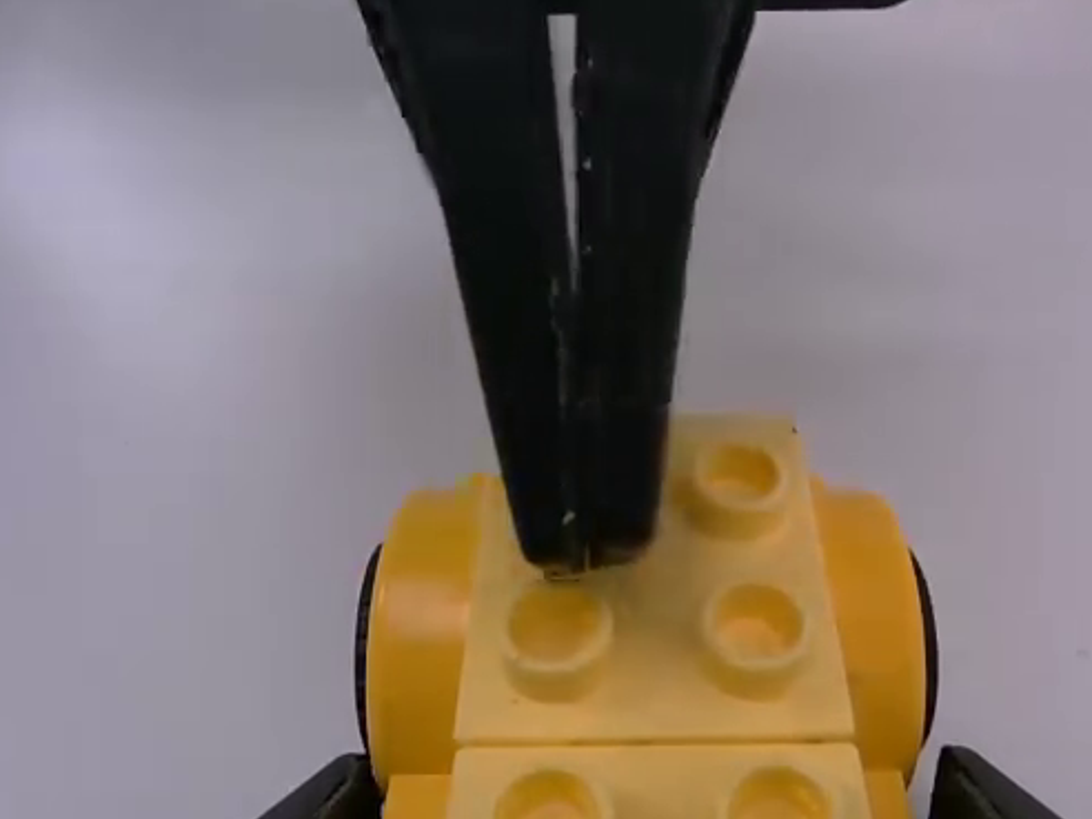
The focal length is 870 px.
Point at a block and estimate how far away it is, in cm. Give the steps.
Pixel: (702, 640)
Endpoints: (473, 583), (824, 578)
Span in the image = √((824 − 473)² + (583 − 578)²) = 351 px
Real span ≈ 3.3 cm
Depth = focal length × real span / span in the image = 870 × 3.3 / 351 = 8.2 cm
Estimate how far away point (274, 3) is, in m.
0.28
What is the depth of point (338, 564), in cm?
12.9
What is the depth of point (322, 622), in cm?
12.2
